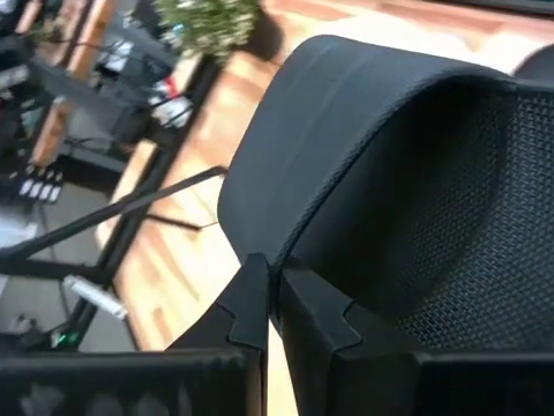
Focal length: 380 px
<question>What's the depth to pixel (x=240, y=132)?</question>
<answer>25.9 in</answer>
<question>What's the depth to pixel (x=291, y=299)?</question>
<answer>3.3 in</answer>
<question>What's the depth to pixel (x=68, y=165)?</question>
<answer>68.2 in</answer>
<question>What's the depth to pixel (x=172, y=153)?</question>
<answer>30.5 in</answer>
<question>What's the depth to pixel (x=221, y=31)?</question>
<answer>20.3 in</answer>
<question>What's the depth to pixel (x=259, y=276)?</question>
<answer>3.5 in</answer>
